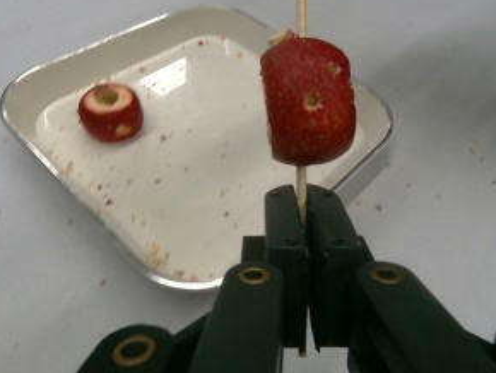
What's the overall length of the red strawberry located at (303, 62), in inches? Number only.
1.1
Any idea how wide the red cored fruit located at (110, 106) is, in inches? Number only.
1.1
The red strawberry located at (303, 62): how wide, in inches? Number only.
0.8
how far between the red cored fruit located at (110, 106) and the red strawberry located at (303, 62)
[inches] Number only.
4.7
